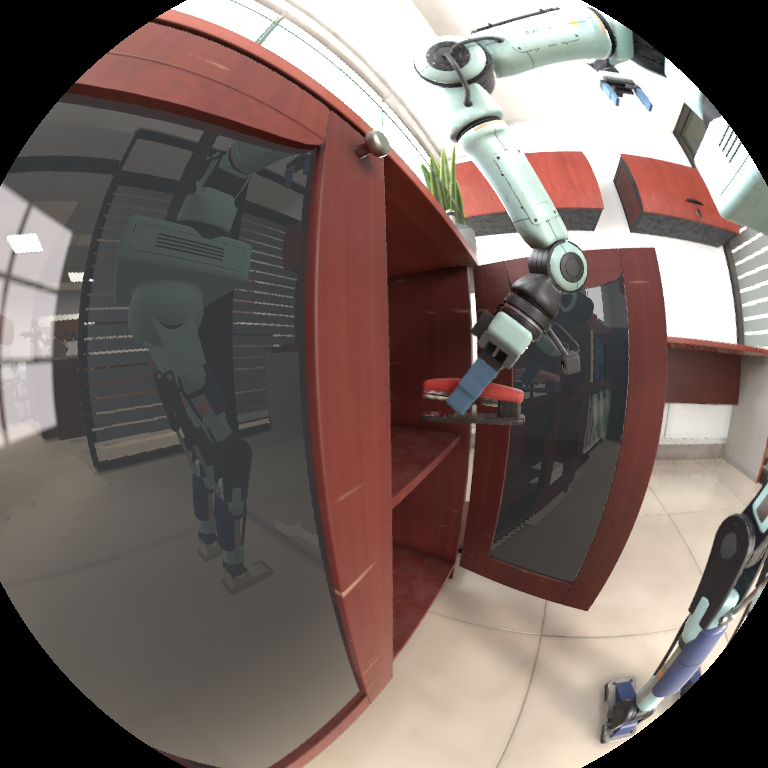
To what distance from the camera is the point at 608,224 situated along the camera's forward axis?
0.99 metres

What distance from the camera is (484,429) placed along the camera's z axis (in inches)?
20.18

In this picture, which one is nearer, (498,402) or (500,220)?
(498,402)

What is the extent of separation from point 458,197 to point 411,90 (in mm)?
1137

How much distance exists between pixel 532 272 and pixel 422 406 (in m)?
0.38

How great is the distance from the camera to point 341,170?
134 mm

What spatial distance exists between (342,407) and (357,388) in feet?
0.06

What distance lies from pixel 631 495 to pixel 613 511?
4.7 centimetres

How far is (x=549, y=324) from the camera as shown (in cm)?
26.5

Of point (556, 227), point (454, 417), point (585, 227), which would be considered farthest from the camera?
point (585, 227)

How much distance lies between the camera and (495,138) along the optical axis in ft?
0.59

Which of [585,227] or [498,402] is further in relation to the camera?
[585,227]

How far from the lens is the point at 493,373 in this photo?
0.953ft

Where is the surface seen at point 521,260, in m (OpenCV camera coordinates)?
(0.264, -0.237, 0.413)

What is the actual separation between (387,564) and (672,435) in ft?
6.47

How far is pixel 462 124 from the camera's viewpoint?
0.18 meters

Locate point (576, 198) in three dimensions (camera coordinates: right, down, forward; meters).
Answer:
(1.023, -0.986, 0.859)

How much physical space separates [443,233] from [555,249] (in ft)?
0.61

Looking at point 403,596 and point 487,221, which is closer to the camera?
point 403,596

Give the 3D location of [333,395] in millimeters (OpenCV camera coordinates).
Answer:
(-29, 7, 145)

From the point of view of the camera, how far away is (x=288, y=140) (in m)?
0.10

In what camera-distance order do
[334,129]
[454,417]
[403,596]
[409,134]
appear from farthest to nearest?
[409,134], [403,596], [454,417], [334,129]

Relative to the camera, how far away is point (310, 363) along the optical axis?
13.6cm
